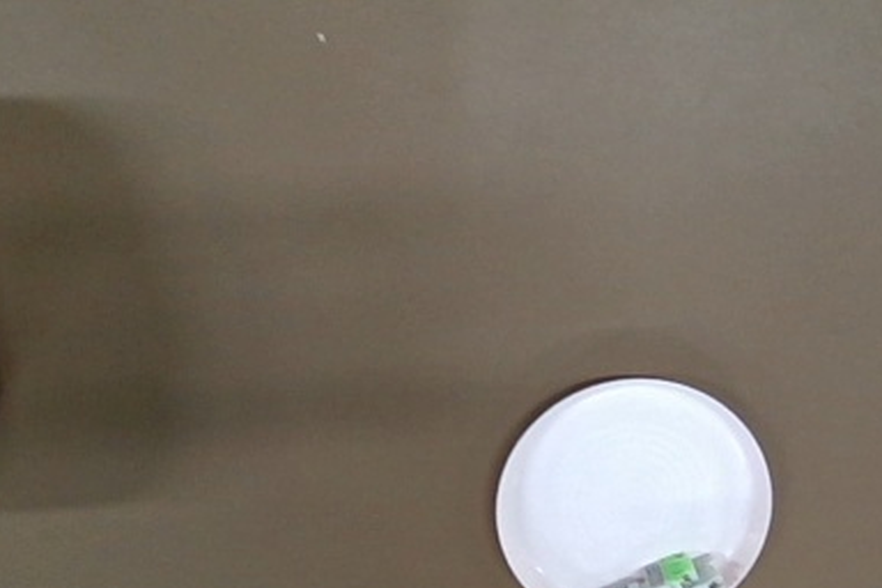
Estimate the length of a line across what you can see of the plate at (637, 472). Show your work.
Real size ≈ 18.4 cm
Opposite edges: (497, 506), (770, 506)
Size in pixels = 770 - 497 = 273 px
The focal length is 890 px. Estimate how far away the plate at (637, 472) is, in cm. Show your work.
Depth = focal length × real size / size in pixels = 890 × 18.4 / 273 = 60.0 cm
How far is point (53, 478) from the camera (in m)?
0.59
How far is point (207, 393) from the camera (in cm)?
57.3
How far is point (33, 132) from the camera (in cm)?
52.0
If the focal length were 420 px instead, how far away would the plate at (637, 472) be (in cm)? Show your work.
Depth = focal length × real size / size in pixels = 420 × 18.4 / 273 = 28.3 cm
